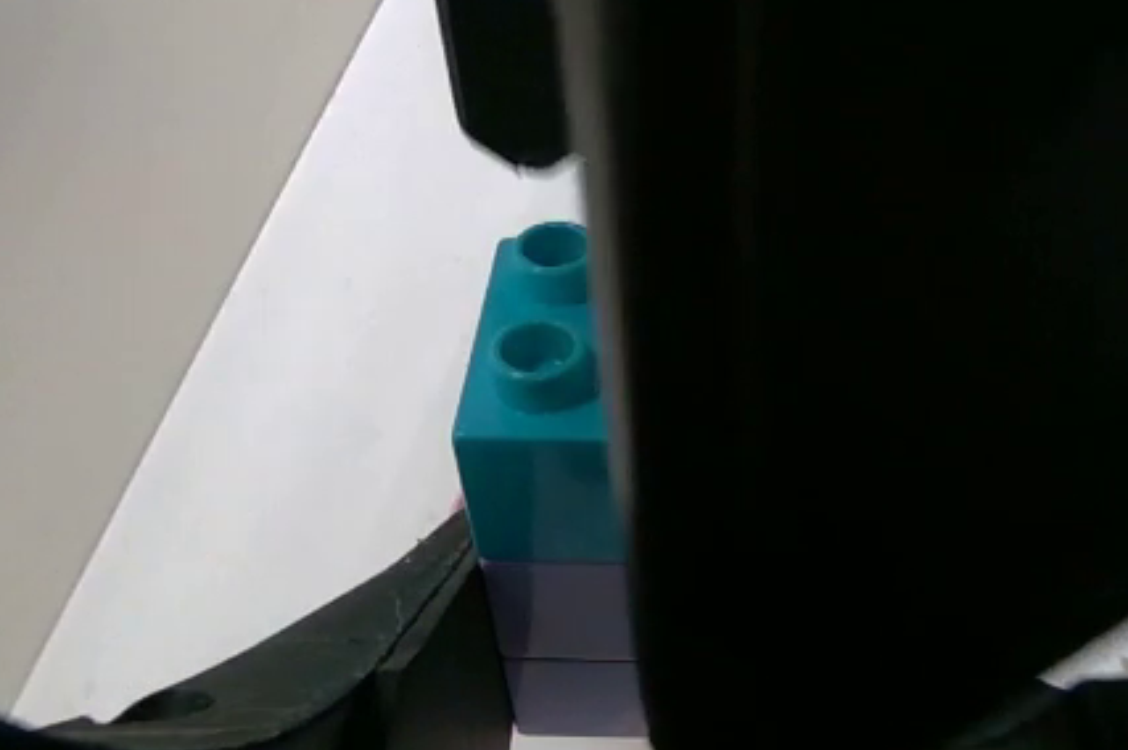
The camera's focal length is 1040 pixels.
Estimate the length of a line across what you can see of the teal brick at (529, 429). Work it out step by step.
True span: about 3.5 cm
Edges: (507, 241), (546, 561)
Span in pixels = sqrt((546 - 507)^2 + (561 - 241)^2) = 322 px
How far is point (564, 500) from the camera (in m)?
0.102
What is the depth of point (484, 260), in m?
0.507
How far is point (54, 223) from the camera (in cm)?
49.5
